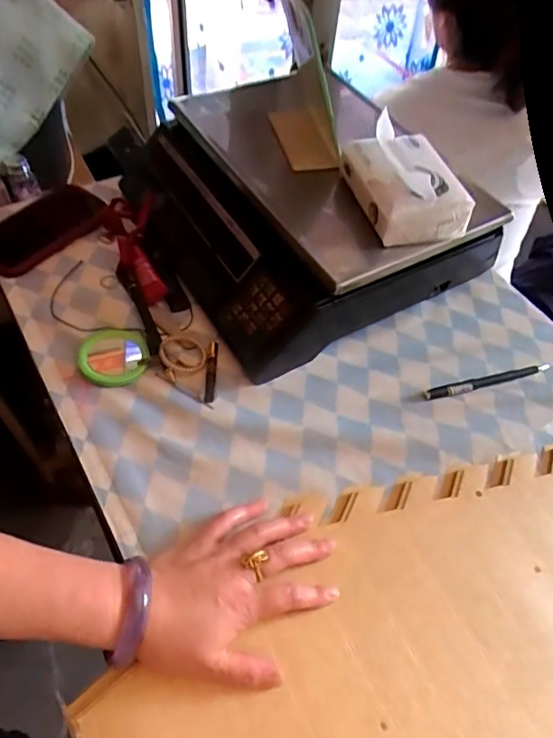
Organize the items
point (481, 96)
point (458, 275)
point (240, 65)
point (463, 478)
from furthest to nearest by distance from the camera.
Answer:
point (240, 65)
point (481, 96)
point (458, 275)
point (463, 478)

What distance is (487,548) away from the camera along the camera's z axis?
17.03 inches

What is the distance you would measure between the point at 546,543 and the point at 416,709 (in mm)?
175

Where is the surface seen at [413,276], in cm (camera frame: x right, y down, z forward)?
(13.7, -9.3, 52.2)

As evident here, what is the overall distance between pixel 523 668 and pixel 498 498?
5.25 inches

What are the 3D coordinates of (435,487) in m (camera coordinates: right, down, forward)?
(0.143, 0.107, 0.469)

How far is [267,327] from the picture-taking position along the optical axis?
0.514 meters

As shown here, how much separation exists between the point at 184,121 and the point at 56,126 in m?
0.269

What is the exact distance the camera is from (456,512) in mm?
454

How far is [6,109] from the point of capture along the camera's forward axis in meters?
0.799

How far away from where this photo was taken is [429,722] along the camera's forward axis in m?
0.358

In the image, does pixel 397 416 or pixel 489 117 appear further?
pixel 489 117

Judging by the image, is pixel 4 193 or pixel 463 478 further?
pixel 4 193

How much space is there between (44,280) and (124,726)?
0.454 metres

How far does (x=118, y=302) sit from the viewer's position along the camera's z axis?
58.3 centimetres

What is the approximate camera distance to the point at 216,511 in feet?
1.443

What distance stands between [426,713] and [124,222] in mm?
584

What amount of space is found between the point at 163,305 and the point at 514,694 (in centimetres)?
47.3

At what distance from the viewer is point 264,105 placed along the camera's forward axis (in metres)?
0.693

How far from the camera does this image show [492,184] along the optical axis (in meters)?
0.864

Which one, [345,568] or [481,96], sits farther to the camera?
[481,96]

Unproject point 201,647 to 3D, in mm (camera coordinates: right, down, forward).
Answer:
(-50, 184, 346)

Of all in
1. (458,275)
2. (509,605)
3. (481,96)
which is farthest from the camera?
(481,96)
